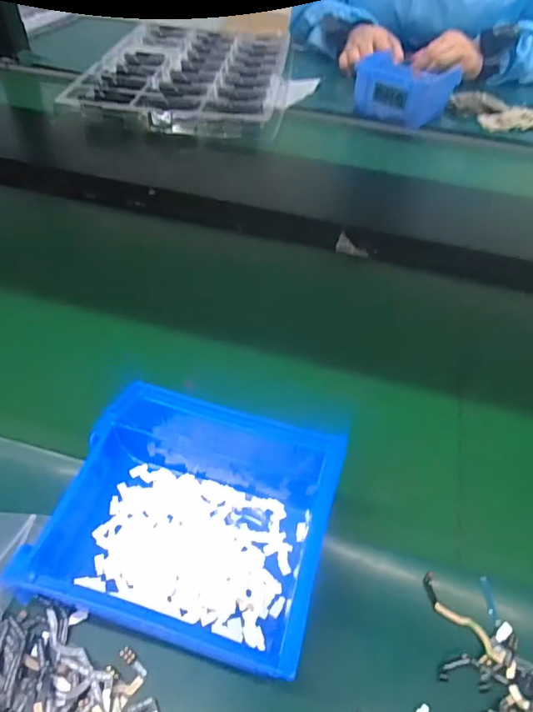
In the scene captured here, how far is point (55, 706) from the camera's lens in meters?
0.223

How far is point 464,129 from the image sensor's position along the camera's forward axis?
2.459 feet

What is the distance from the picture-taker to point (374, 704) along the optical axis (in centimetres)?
23.5

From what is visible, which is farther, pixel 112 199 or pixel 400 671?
pixel 112 199

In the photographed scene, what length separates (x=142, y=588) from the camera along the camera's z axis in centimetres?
26.0

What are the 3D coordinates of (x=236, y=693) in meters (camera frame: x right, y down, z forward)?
(-0.014, 0.160, 0.233)

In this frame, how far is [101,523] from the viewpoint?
278 mm

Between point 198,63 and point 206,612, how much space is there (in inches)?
33.23

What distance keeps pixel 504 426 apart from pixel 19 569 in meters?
0.328

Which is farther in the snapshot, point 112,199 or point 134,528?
point 112,199

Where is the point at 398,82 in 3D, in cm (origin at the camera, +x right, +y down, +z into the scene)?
(18.2, -37.6, 67.7)

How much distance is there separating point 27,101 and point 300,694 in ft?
3.339

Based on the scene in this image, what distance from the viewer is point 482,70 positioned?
2.878 feet

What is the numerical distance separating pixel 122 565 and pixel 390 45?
0.919 m

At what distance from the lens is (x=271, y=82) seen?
78.3cm

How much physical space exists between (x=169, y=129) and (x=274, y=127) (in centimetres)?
14.6

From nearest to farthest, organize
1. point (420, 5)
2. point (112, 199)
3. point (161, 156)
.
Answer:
point (112, 199) → point (161, 156) → point (420, 5)

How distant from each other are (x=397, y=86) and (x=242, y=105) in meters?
0.216

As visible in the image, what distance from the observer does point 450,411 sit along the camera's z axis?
367 millimetres

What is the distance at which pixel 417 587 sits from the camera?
267 millimetres

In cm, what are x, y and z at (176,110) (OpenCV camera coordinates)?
(-12.3, -33.8, 67.8)

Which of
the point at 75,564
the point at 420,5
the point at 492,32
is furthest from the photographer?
the point at 420,5

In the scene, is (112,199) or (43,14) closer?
(112,199)
